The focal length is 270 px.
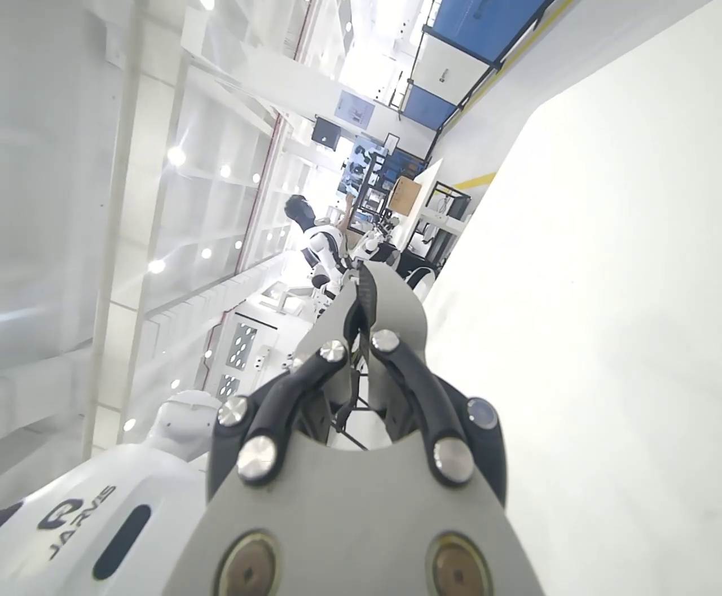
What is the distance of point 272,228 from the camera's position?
5978 mm

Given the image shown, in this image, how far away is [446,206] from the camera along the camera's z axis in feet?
8.273

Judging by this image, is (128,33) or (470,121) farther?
(470,121)

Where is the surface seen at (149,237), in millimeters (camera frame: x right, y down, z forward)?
(-2536, -544, 2912)

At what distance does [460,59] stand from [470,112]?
60.8cm

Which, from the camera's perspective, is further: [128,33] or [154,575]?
[128,33]

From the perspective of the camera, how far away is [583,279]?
0.283m

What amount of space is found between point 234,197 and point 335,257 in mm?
3974

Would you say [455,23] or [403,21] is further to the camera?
[403,21]

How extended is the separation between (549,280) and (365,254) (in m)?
1.292

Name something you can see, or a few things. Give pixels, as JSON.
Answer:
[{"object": "zip tie", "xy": [355, 390]}]

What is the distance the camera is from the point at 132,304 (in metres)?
3.066

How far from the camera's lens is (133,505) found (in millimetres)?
316

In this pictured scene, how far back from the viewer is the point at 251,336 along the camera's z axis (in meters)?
5.486

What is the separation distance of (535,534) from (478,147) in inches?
123.49

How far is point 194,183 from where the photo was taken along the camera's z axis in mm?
3737

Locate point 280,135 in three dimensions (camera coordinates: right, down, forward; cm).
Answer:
(-171.0, -299.1, 504.6)

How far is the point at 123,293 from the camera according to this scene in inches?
118.99
